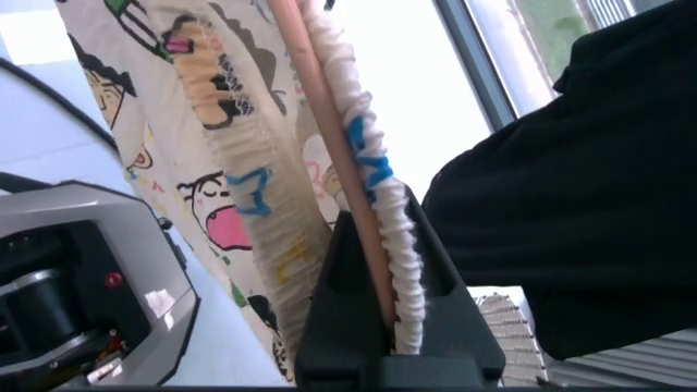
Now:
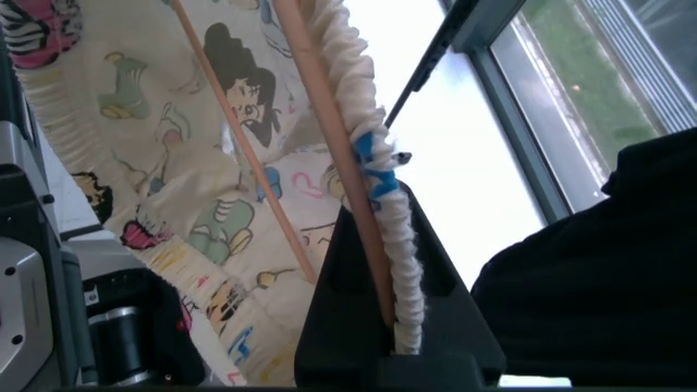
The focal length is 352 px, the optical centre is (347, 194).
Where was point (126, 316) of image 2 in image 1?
[42, 281]
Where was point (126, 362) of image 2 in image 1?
[57, 328]
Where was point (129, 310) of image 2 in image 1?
[44, 274]
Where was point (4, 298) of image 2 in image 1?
out of view
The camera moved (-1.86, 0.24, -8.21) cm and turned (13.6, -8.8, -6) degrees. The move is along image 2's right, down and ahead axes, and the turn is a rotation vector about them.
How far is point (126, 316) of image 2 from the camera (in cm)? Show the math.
In image 1: (42, 281)
Lens distortion: too large to triangulate
Depth by eye ≈ 80.0 cm
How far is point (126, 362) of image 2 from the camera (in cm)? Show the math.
In image 1: (57, 328)
Lens distortion: too large to triangulate
Depth by eye ≈ 77.8 cm
